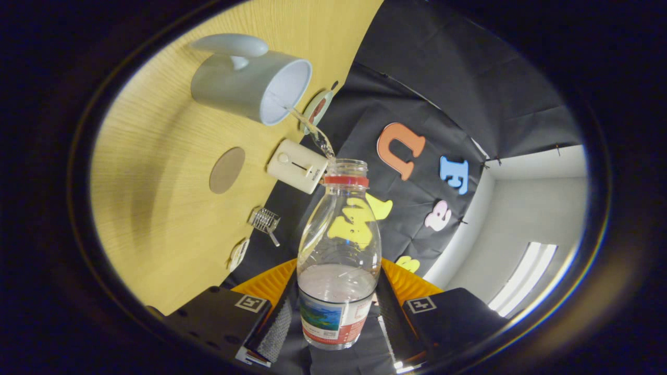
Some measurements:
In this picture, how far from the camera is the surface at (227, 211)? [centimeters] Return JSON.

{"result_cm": 32}

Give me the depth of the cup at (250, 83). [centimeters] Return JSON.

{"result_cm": 7}

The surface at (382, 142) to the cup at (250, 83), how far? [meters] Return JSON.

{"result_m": 0.89}

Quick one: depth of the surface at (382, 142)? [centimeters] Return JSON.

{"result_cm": 87}

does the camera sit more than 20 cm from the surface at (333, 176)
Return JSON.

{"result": false}

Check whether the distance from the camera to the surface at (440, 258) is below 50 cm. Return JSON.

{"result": false}

